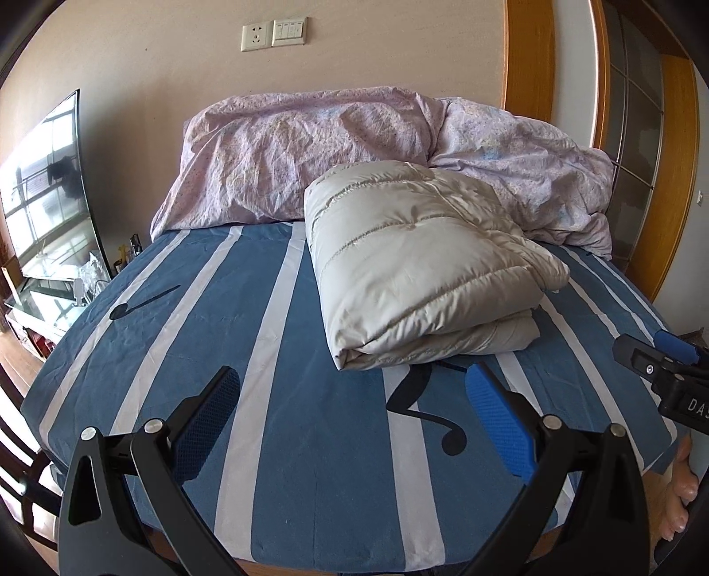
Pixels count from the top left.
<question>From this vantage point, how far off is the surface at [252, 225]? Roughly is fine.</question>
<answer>0.51 metres</answer>
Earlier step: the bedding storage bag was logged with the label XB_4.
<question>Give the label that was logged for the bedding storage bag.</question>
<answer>XB_4</answer>
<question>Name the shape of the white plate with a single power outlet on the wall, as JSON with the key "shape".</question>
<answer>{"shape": "square"}</answer>
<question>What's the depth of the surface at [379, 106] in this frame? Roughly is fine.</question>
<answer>0.48 metres</answer>
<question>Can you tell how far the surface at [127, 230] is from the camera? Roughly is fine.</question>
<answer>0.75 metres</answer>
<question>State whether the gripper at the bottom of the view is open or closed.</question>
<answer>Open</answer>
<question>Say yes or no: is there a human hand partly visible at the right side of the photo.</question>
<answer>Yes</answer>
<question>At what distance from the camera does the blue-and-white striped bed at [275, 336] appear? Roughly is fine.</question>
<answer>0.28 metres</answer>
